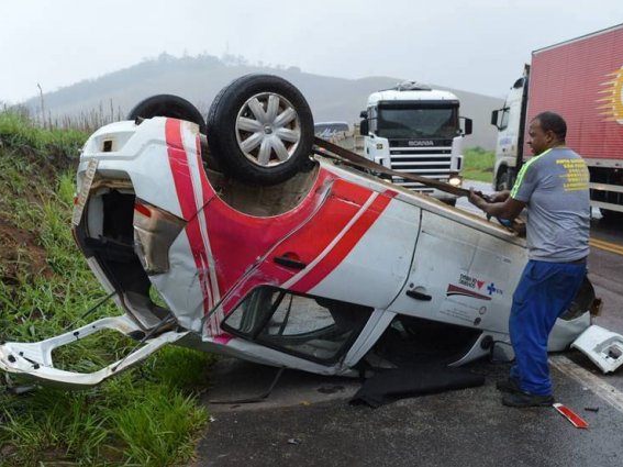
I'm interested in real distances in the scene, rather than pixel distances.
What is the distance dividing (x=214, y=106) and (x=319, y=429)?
1885 millimetres

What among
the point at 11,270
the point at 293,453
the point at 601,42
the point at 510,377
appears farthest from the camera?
the point at 601,42

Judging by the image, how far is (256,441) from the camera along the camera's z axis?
325 cm

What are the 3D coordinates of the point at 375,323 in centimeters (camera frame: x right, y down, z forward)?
(40, 56, 373)

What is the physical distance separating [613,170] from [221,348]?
10.5m

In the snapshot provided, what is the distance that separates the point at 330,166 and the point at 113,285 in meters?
1.56

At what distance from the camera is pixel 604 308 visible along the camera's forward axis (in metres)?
5.66

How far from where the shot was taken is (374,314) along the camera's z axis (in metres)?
3.71

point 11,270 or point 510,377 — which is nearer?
point 510,377

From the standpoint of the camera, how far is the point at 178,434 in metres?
3.20

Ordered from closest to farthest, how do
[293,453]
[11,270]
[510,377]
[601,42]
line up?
[293,453]
[510,377]
[11,270]
[601,42]

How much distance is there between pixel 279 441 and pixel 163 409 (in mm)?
683

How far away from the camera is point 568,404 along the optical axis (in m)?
3.60

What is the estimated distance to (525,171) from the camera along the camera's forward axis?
3656 mm

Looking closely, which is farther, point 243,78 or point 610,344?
point 610,344

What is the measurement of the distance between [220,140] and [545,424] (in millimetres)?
2411

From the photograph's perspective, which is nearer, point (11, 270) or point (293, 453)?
point (293, 453)

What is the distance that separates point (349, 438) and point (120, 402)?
4.54 feet

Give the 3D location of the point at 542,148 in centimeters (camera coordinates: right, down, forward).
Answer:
(145, -53, 372)

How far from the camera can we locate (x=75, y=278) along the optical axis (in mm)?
5189

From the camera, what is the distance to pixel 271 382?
3.97 meters

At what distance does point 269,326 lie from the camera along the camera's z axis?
11.9ft

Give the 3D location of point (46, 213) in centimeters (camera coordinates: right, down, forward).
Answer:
(-266, -20, 604)
